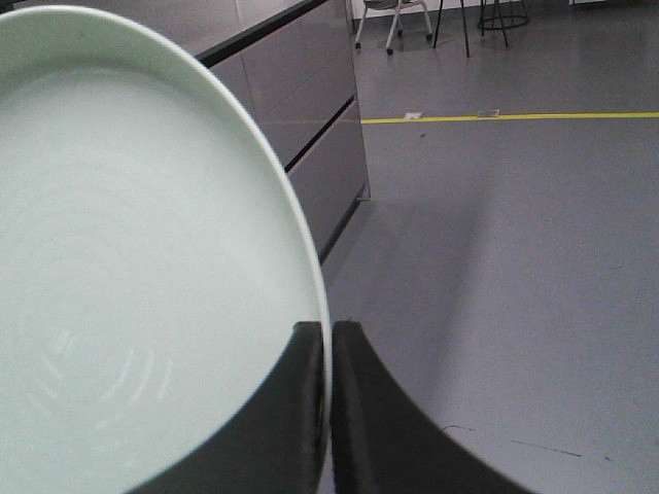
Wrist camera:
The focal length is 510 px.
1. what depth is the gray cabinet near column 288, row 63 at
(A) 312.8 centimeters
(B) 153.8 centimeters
(B)
